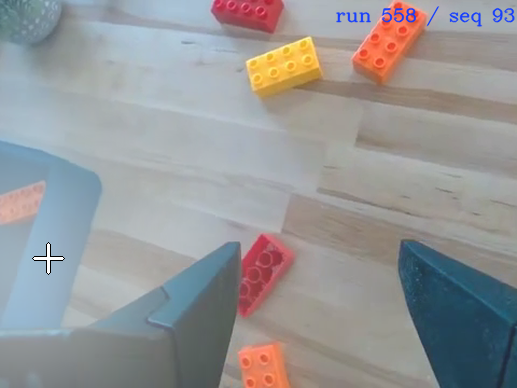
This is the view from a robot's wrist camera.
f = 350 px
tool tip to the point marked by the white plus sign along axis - 0.182 meters.
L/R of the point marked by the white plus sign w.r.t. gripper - Left.
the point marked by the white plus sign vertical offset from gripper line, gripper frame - Down by 0.112 meters.
